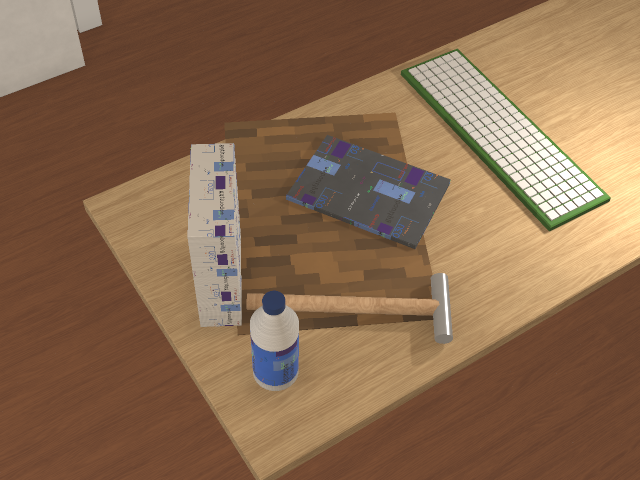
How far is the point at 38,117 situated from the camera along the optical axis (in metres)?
2.628

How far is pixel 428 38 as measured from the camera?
9.474 feet

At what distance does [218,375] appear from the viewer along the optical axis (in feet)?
4.276

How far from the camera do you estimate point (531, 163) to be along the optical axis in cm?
155.2

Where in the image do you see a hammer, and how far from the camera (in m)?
(379, 305), 1.354 m

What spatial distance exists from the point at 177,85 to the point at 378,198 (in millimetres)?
1387

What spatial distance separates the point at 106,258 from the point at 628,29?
1.350m

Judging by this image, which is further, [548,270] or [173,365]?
[173,365]

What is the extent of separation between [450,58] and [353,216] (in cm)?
43.1

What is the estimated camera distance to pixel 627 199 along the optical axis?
1530mm

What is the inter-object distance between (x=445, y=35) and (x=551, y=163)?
1.443 metres

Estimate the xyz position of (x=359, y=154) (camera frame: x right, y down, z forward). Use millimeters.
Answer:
(68, -147, 1563)

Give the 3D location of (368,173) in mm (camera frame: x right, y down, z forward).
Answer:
(82, -112, 1537)

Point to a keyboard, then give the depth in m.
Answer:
(506, 139), 1.586 m

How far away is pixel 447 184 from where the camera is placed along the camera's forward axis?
1.526 m

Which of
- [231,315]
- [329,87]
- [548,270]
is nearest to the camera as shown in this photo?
[231,315]

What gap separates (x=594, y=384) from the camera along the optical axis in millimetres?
2129

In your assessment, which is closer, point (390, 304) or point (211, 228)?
point (211, 228)

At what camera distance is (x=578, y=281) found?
1.422 m
